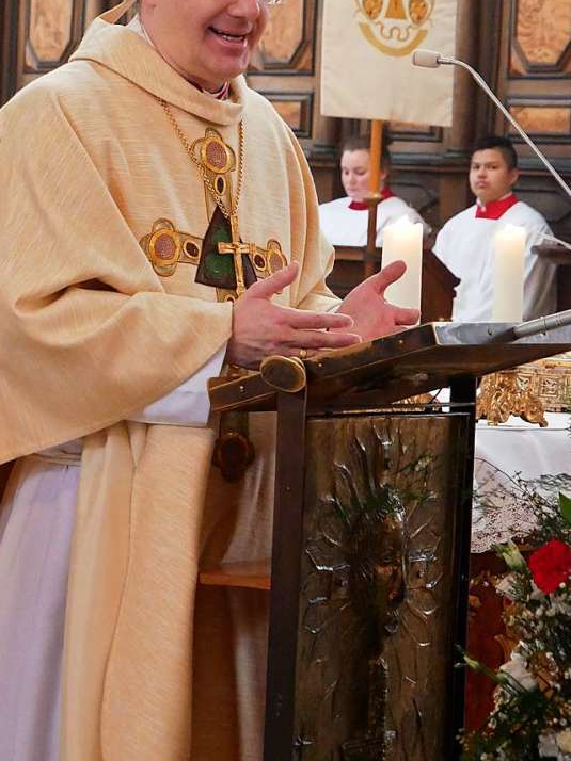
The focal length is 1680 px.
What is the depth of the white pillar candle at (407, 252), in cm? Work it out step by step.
Edges: (403, 217), (400, 307)
True span ~ 22.4 cm
Apparent span = sqrt((403 - 400)**2 + (307 - 217)**2) = 90 px
Distance = focal length * true span / apparent span = 1680 * 22.4 / 90 = 418.1 cm
